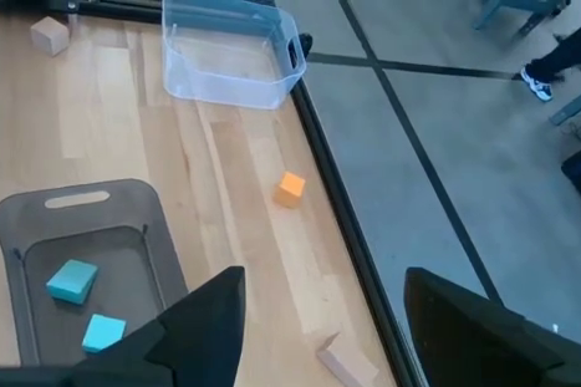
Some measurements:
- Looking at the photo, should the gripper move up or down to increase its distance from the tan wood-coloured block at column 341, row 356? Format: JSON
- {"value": "up"}
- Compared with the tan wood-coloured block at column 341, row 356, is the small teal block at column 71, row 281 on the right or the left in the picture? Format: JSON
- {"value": "left"}
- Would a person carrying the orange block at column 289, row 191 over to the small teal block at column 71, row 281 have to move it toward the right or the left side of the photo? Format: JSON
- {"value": "left"}
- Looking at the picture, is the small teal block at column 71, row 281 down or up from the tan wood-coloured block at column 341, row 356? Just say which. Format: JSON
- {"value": "up"}
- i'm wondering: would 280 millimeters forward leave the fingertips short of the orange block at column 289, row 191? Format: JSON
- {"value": true}
